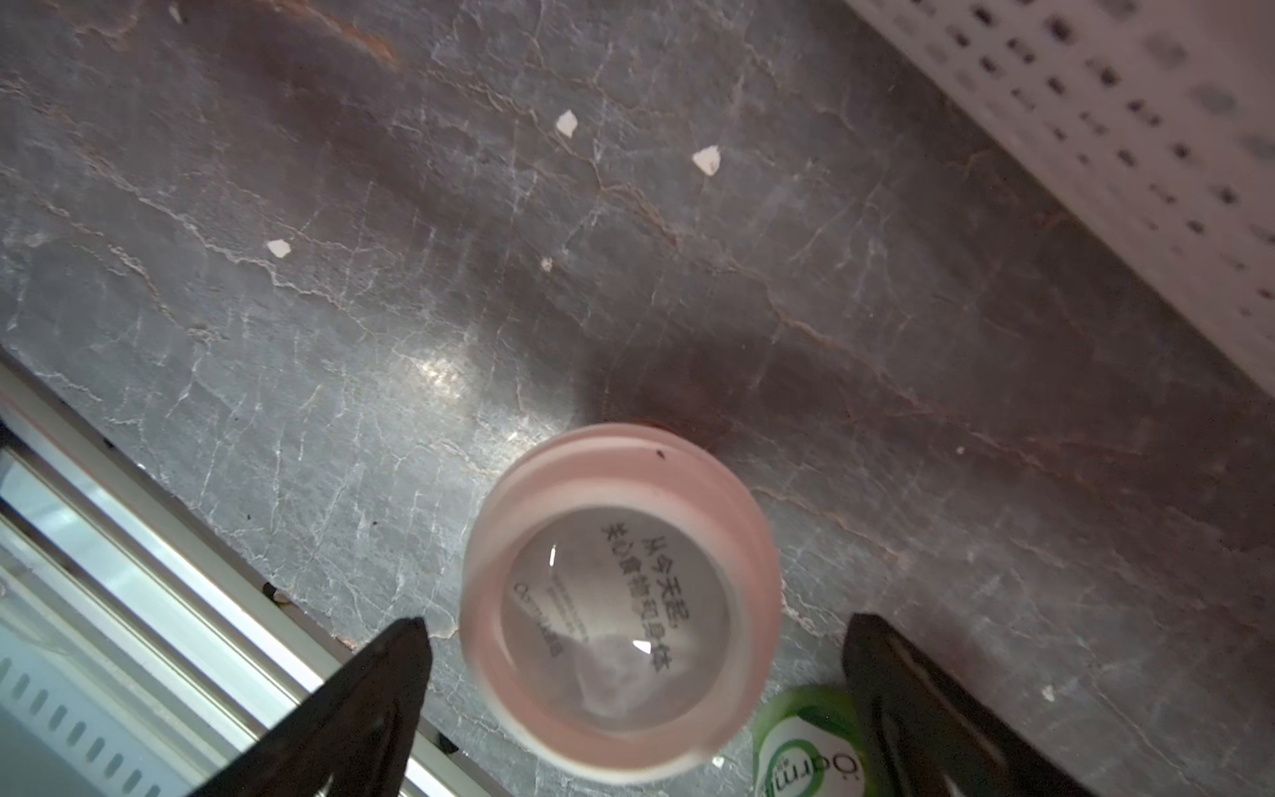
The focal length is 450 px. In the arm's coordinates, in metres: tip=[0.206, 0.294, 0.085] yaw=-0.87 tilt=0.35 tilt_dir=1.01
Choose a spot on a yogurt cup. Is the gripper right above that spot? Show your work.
Yogurt cup: at (621, 602)
Spot straight below the gripper: (637, 618)
Error right in the image ≈ -0.005 m
Error up in the image ≈ 0.004 m
Image right, in the arm's axes = (cos(yaw), sin(yaw)) = (cos(-0.87), sin(-0.87)) = (0.645, -0.764)
Image up, in the arm's axes = (-sin(yaw), cos(yaw)) = (0.764, 0.645)
Move = error right · image right + error up · image up = -0.005 · (0.645, -0.764) + 0.004 · (0.764, 0.645) = (0.000, 0.006) m
Target = tip + move = (0.206, 0.294) + (0.000, 0.006) = (0.206, 0.300) m
Distance to move = √(0.000² + 0.006²) = 0.006 m
Lined up (within 0.02 m)? 0.006 < 0.02, so yes
